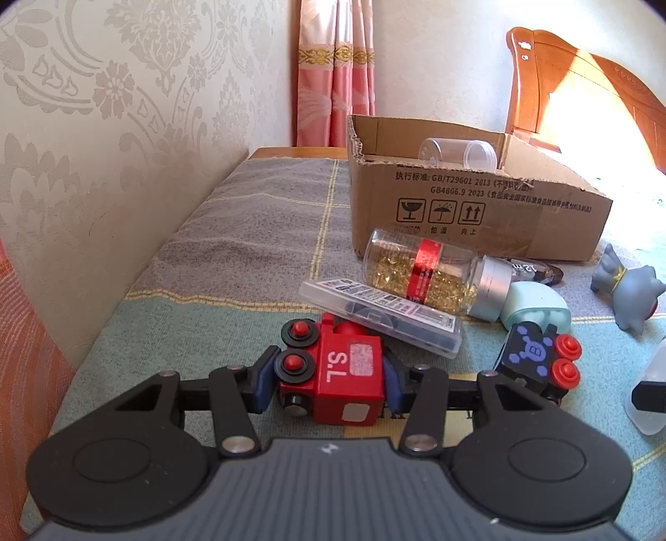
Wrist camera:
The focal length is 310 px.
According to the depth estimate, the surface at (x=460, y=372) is 0.160 m from the camera.
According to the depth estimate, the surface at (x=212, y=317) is 0.191 m from the camera.
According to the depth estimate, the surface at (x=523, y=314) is 0.168 m from the camera.
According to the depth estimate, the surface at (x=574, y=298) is 0.205 m from the camera.
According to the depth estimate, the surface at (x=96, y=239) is 0.171 m from the camera.
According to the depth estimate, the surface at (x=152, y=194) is 0.237 m from the camera.
